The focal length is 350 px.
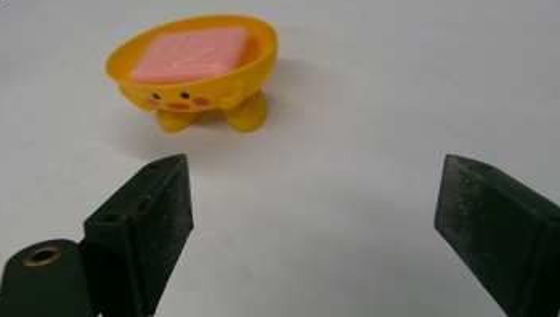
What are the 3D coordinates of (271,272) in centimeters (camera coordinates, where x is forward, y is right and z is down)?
(18.6, -0.4, 6.1)

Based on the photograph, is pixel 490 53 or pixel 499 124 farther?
pixel 490 53

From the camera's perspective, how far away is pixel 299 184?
0.216 meters

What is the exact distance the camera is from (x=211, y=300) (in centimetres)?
18.5

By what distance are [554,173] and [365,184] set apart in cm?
10.0

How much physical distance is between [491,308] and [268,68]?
17.3 centimetres

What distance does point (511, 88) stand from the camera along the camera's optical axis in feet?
0.730

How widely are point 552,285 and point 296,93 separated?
217mm

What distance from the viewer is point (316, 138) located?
0.234 m

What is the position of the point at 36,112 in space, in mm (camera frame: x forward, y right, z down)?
(335, -233, -44)

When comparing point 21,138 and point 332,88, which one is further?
point 21,138

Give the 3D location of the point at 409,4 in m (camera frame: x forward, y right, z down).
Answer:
(0.301, 0.113, -0.135)

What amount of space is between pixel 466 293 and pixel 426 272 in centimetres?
1.9

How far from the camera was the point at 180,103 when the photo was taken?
0.223 metres

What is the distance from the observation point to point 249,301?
18.0cm

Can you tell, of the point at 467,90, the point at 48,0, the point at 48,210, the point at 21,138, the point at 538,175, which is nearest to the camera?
the point at 538,175

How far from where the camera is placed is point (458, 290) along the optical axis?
0.527 feet

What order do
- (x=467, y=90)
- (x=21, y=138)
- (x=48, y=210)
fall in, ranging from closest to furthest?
(x=467, y=90), (x=48, y=210), (x=21, y=138)

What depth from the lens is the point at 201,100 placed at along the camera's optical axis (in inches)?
8.65

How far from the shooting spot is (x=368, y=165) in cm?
21.2

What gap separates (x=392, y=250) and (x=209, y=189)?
0.119 metres

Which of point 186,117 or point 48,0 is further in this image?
point 48,0
